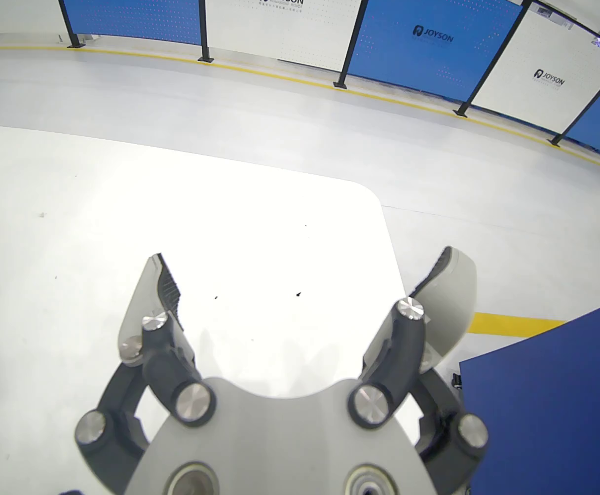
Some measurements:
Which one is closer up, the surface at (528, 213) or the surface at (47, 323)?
the surface at (47, 323)
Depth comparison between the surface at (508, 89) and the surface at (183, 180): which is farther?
the surface at (508, 89)
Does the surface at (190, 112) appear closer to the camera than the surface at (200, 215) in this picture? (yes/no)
no
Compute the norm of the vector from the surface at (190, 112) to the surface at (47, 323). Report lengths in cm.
approximately 183.9 centimeters
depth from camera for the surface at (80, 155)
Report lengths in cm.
approximately 34.4 centimeters
